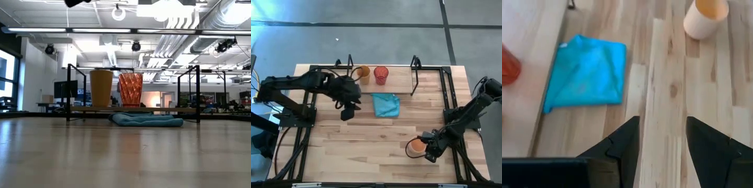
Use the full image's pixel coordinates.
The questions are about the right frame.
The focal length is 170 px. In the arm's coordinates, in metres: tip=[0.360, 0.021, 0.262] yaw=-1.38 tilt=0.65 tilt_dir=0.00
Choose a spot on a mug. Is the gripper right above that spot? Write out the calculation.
Mug: at (706, 18)
Spot straight below the gripper: (637, 140)
Error right in the image ≈ 0.145 m
Error up in the image ≈ 0.267 m
Image right, in the arm's axes = (cos(yaw), sin(yaw)) = (cos(-1.38), sin(-1.38)) = (0.190, -0.982)
Image up, in the arm's axes = (-sin(yaw), cos(yaw)) = (0.982, 0.190)
Move = error right × image right + error up × image up = 0.145 × (0.190, -0.982) + 0.267 × (0.982, 0.190) = (0.290, -0.092) m
Target = tip + move = (0.360, 0.021) + (0.290, -0.092) = (0.650, -0.071) m
Length of the move = √(0.290² + (-0.092)²) = 0.304 m
Lined up (within 0.02 m)? 0.304 ≥ 0.02, so no
